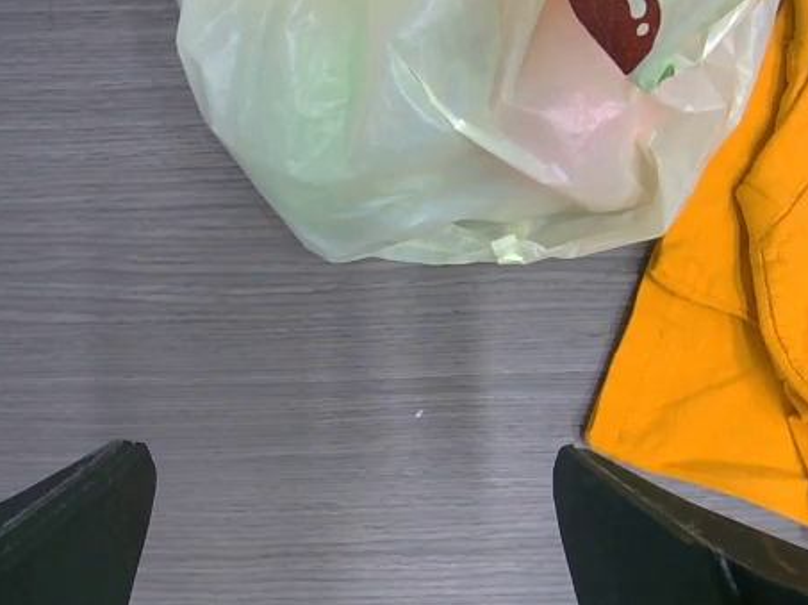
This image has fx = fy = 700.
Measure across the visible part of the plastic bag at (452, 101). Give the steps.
Actual size ~ 17.6 cm
Edge pixels: (197, 101), (746, 101)
Apparent size = 746 - 197 = 549 px
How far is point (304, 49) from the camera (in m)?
0.202
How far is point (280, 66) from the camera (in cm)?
20.6
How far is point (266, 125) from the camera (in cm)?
21.5
